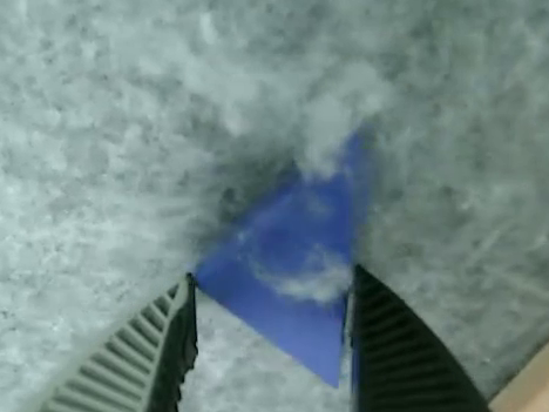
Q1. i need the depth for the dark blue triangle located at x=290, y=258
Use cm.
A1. 12 cm

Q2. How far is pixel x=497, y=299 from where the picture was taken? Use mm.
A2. 122 mm

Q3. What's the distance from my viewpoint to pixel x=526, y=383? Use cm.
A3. 13 cm

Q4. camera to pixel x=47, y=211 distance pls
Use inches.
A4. 4 in

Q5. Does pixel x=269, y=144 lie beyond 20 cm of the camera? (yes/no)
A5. no

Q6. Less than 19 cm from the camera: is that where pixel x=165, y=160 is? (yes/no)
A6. yes

